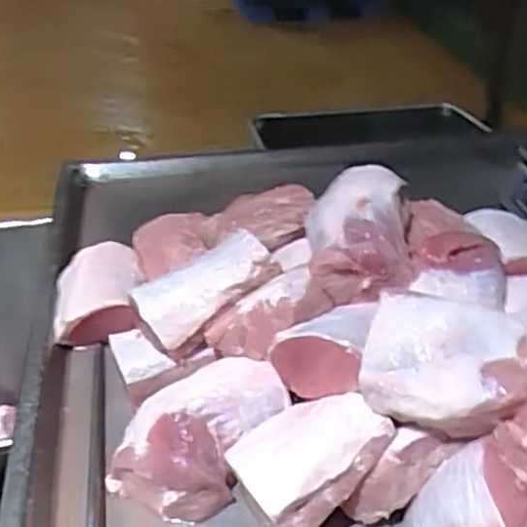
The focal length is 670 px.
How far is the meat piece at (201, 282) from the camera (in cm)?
76.8
